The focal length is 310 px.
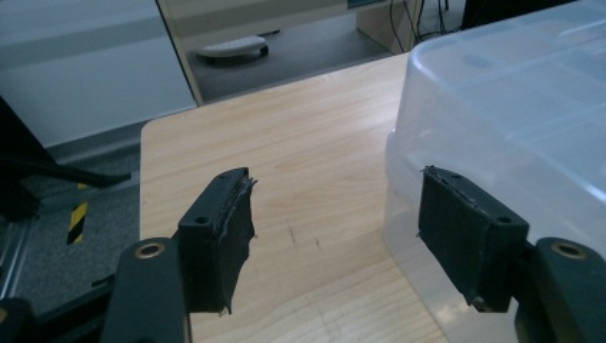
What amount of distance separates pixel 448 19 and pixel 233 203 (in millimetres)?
2231

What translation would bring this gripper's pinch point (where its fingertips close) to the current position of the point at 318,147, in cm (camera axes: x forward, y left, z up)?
(28.8, -0.9, 3.1)

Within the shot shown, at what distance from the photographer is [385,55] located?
1.816 m

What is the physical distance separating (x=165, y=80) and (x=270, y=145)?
1138 millimetres

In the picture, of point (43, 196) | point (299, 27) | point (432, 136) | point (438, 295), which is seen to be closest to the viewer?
point (432, 136)

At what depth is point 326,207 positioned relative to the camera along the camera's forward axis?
0.332 meters

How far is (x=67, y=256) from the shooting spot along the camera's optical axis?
1.032m

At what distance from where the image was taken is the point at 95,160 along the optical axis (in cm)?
137.5

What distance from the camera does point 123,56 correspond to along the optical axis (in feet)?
4.023

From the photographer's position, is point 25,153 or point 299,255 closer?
point 299,255

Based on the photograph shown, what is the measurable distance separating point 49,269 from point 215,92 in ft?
3.511

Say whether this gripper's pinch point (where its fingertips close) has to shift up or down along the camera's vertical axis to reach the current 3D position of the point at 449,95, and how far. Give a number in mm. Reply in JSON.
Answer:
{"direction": "up", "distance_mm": 41}

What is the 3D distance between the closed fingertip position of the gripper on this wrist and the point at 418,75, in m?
0.099

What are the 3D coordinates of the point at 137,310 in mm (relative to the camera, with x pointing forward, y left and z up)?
(52, 28, -24)

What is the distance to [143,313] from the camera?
5.1 cm

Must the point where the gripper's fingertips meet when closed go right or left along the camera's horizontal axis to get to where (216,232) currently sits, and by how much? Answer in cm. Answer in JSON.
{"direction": "left", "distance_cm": 3.0}

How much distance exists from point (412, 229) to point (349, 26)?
7.223 feet

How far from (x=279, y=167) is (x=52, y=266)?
1065mm

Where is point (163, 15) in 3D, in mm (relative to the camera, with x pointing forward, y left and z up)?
(1197, 543, 605)

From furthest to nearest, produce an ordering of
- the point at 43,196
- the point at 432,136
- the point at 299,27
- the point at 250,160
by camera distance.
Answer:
the point at 299,27
the point at 43,196
the point at 250,160
the point at 432,136

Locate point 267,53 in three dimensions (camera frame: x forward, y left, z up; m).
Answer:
(1.947, 0.223, 0.736)

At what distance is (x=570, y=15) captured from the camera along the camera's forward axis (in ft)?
0.666

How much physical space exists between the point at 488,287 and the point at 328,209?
25.9cm

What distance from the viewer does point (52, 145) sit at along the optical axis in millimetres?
1338

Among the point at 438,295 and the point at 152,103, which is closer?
the point at 438,295

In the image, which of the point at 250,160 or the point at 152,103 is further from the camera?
the point at 152,103

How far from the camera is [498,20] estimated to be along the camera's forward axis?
4.333 ft
